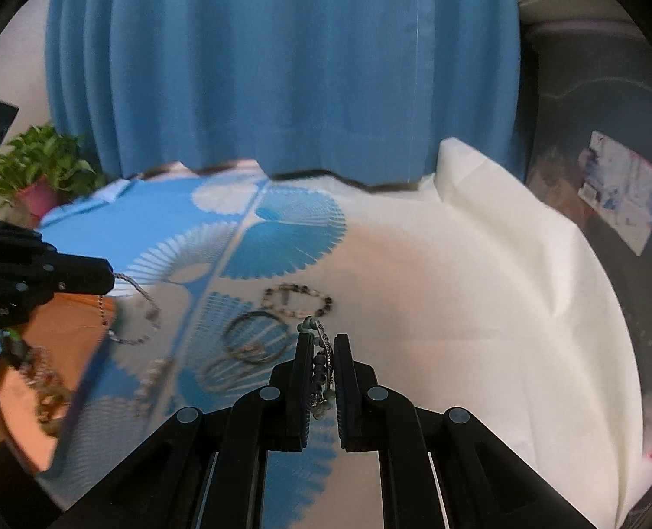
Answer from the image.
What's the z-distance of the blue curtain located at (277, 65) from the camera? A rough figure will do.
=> 35 centimetres
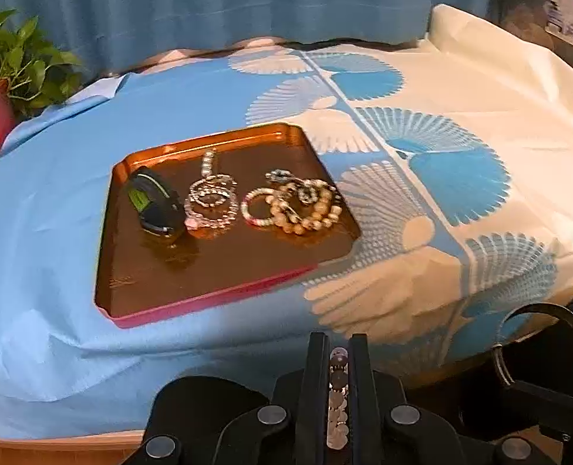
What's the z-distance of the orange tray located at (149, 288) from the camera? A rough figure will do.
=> 31 centimetres
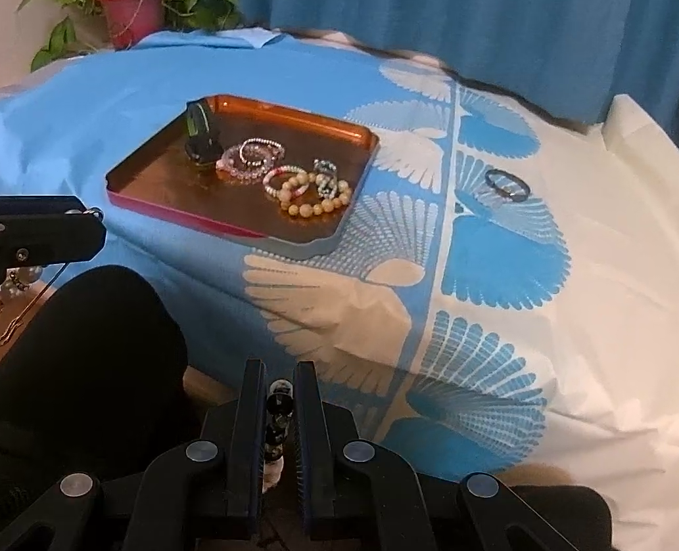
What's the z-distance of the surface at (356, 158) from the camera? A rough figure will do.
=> 46 centimetres
